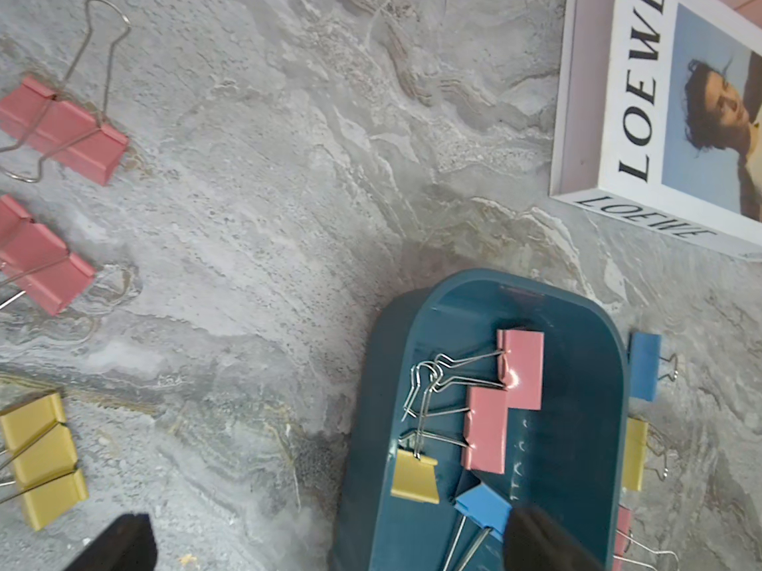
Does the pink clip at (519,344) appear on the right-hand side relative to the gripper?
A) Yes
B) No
A)

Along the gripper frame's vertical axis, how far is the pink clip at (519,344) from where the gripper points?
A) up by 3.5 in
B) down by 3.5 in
B)

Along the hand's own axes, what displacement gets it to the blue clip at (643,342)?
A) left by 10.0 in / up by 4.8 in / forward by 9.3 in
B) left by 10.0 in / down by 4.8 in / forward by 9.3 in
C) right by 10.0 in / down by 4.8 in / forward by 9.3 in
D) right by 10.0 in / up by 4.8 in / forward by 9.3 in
C)

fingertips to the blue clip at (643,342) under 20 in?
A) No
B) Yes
B)

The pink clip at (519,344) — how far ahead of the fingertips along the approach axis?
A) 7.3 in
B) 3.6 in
A)

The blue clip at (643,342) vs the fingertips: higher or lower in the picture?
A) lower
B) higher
B)

